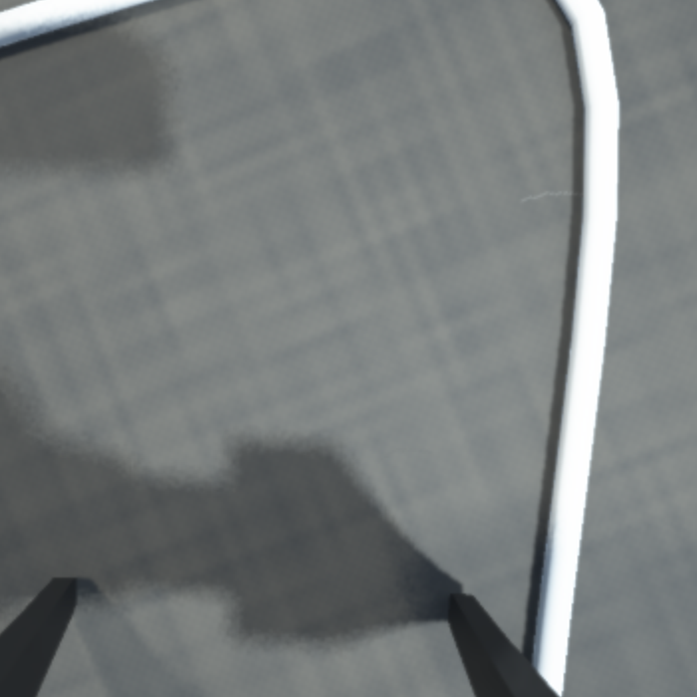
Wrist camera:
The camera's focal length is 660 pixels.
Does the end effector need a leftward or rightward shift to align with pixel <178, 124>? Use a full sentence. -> Aligning the TCP with pixel <178, 124> requires a shift to the left.
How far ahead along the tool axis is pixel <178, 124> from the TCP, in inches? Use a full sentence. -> Looking down the gripper's axis, the fingertips are behind pixel <178, 124> by 0.6 in.
